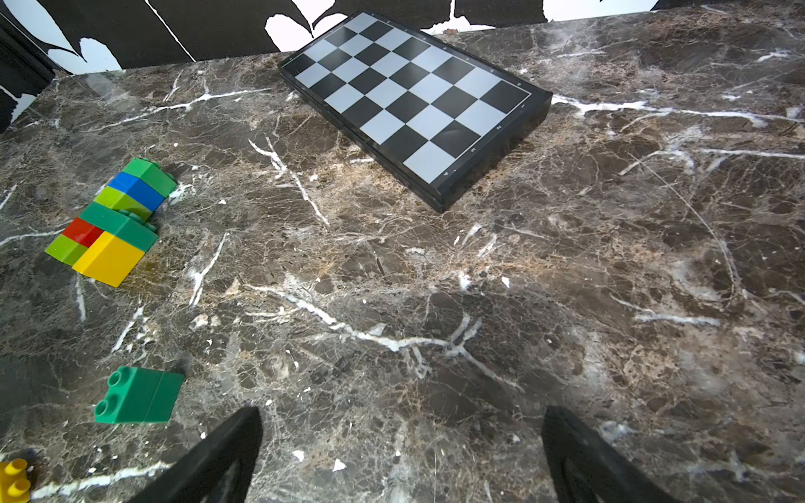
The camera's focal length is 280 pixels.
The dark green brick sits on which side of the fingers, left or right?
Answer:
left
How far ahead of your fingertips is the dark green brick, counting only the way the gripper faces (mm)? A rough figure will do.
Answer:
about 67 mm
